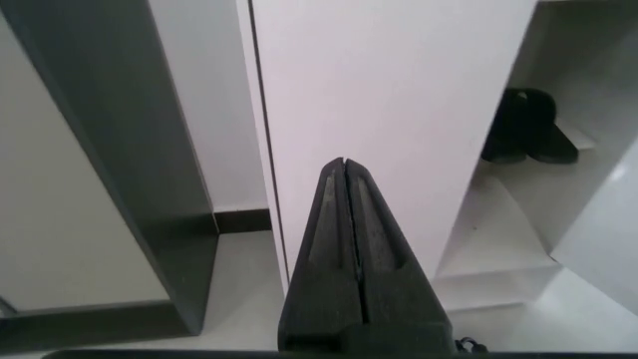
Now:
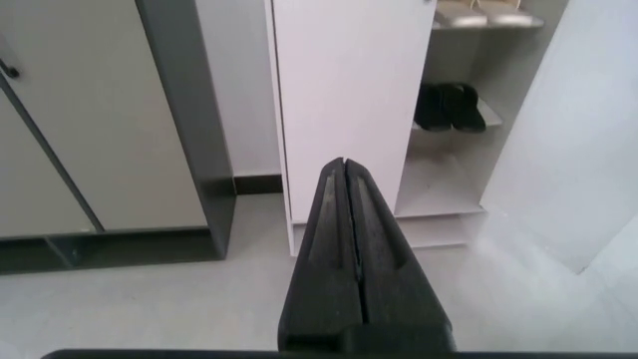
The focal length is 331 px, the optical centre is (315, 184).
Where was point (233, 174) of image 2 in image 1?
[213, 209]
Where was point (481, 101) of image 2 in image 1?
[560, 114]
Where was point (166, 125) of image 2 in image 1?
[80, 169]
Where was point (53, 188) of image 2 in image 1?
out of view
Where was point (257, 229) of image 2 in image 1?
[245, 285]
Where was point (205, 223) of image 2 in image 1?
[164, 294]
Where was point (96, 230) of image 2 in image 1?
[3, 313]
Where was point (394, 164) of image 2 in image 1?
[442, 213]
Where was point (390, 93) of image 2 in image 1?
[449, 110]
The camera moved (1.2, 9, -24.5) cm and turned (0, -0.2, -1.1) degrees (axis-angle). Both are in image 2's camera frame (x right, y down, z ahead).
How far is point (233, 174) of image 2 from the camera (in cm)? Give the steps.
In image 1: (213, 209)
Lens distortion: small
Without the rotation = (213, 209) rotated by (0, 0.2, 1.1) degrees = (214, 207)
Parallax in y = 207 - 174 = 33 px
Pixels from centre = 207 - 184 = 23 px
Depth = (focal length * move down - pixels from centre * move ahead) / parallax = (331 * 9 - 23 * (-24.5)) / 33 = (2979 - (-563.5)) / 33 = 3542.5 / 33 = 107.3 cm
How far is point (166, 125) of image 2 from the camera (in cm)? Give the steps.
In image 1: (80, 169)
Lens distortion: small
Without the rotation = (80, 169) rotated by (0, 0.2, 1.1) degrees = (82, 165)
Parallax in x = 82 - 166 = -84 px
Pixels from centre = 82 - 315 = -233 px
Depth = (focal length * move right - pixels from centre * move ahead) / parallax = (331 * 1.2 - (-233) * (-24.5)) / (-84) = (397.2 - 5708.5) / (-84) = -5311.3 / (-84) = 63.2 cm
